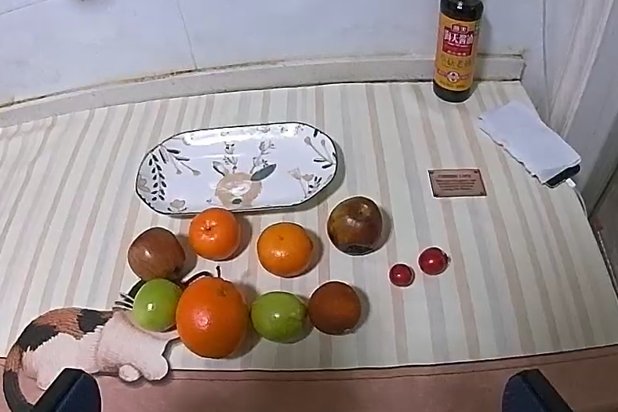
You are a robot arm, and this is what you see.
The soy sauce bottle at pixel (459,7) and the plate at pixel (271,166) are 346 mm apart.
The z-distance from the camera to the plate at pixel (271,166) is 656 mm.
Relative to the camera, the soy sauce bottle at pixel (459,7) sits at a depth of 594 mm.
